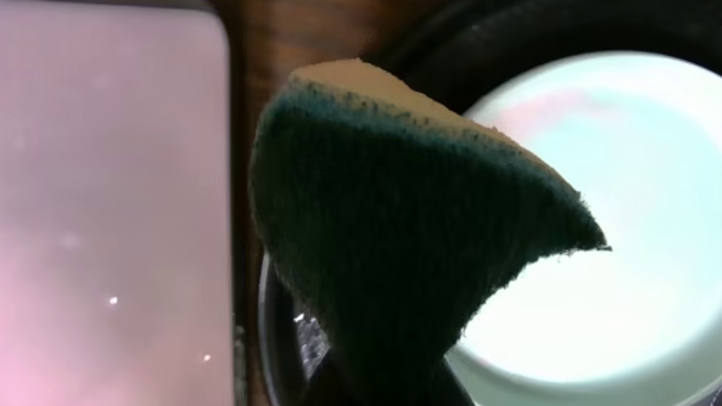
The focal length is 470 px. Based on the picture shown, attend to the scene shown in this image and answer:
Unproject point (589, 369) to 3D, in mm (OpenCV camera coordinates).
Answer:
(122, 89, 243)

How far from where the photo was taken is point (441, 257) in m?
0.070

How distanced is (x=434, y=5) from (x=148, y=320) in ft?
0.680

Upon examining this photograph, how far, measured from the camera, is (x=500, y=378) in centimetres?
24.6

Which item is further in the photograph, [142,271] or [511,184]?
[142,271]

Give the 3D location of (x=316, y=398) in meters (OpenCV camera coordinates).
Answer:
(-0.006, 0.028, 0.067)

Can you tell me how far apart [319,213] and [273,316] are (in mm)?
168

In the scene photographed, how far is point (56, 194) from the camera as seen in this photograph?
0.744 ft

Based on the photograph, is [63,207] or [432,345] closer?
[432,345]

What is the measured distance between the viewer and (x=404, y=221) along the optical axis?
0.228 feet

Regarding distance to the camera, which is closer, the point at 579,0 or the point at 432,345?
the point at 432,345

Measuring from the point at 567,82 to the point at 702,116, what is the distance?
65mm

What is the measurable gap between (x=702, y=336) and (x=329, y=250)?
25.5 centimetres

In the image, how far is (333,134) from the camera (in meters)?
0.070

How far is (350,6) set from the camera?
20.2cm

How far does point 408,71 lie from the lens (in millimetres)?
204

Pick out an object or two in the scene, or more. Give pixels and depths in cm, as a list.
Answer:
- sponge (402,234): 7.0 cm

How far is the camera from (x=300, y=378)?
0.811 ft
